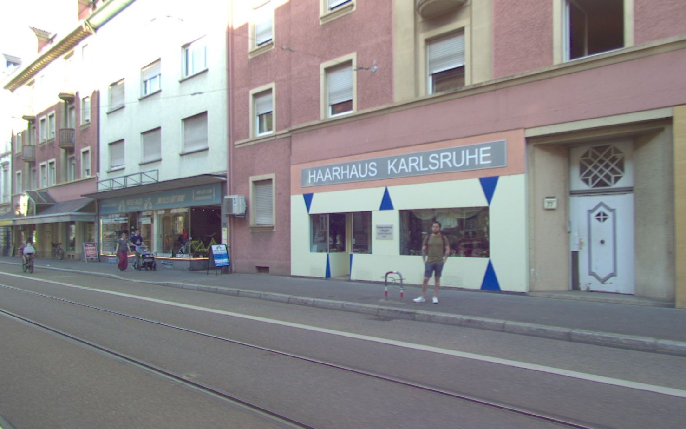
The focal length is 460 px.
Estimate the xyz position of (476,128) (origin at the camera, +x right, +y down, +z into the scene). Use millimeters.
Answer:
(3267, -2033, 11378)

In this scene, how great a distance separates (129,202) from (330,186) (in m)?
14.4

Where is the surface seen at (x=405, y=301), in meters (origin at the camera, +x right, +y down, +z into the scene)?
(1.35, 1.84, 10.01)

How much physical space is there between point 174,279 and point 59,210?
16035 millimetres

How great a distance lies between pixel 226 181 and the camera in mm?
18208

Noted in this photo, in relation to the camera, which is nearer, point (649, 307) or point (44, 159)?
point (649, 307)

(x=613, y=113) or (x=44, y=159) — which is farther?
(x=44, y=159)

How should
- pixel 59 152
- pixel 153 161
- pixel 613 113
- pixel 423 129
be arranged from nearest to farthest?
1. pixel 613 113
2. pixel 423 129
3. pixel 153 161
4. pixel 59 152

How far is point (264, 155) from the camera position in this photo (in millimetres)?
17019

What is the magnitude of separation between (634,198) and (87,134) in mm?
28768

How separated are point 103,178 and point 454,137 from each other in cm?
2205

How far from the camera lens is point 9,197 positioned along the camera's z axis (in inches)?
1546

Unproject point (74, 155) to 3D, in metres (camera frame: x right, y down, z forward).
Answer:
(-17.31, -3.68, 30.14)

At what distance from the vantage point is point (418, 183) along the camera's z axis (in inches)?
488

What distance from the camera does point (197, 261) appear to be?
2038 centimetres

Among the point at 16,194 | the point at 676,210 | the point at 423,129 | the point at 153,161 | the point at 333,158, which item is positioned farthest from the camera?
the point at 16,194

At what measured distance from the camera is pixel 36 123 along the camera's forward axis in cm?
3486

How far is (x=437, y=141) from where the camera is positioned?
12.1 meters

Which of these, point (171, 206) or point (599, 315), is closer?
point (599, 315)

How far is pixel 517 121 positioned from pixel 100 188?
2409cm

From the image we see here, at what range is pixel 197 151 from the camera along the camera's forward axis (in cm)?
2016

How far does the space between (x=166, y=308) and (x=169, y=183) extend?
10.3 m

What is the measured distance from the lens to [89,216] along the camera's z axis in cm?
2654
